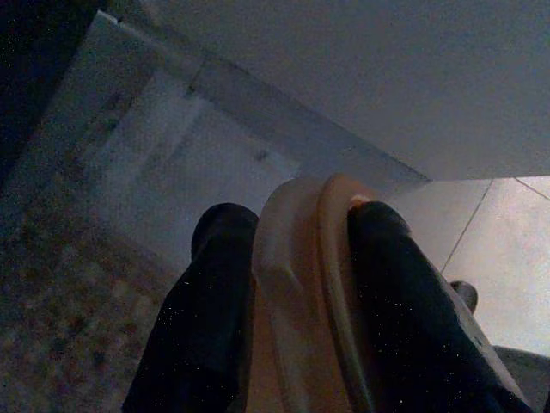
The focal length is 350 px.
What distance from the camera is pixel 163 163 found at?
2.051ft

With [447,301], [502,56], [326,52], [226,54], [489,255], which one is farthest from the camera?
[489,255]

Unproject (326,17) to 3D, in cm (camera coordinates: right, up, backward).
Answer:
(4.3, 16.9, -31.3)

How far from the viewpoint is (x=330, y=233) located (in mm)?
75

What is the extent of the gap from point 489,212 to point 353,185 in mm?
695

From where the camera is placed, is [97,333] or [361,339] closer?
[361,339]

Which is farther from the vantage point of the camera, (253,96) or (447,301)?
(253,96)

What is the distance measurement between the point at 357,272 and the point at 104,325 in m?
0.677

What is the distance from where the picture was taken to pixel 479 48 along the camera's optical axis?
24.5cm

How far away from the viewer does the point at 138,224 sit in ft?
2.049

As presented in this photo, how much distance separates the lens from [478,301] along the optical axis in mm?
675

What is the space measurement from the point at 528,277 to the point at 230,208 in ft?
2.592

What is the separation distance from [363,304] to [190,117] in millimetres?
611

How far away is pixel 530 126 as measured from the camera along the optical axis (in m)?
0.309

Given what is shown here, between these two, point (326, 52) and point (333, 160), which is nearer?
point (326, 52)

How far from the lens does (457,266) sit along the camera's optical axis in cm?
67.0

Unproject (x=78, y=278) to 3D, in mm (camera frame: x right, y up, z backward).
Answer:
(-355, -128, -621)

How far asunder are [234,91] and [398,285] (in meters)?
0.615

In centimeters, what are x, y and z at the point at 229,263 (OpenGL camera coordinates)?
(-0.9, -1.1, -6.6)

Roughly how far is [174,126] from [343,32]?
390mm

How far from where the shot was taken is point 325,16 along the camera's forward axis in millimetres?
313

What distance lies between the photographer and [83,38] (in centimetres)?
60.9

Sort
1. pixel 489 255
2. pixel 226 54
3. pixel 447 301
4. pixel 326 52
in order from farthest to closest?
pixel 489 255 > pixel 226 54 > pixel 326 52 > pixel 447 301
